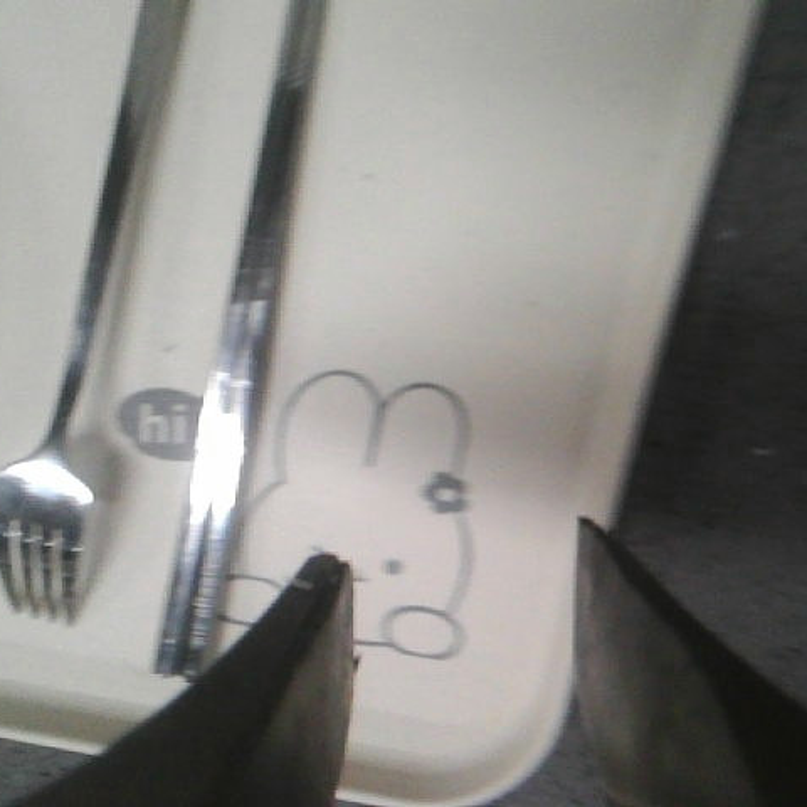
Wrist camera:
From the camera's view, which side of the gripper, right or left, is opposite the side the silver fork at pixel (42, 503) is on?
right
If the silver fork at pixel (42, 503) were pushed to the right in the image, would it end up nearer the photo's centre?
yes
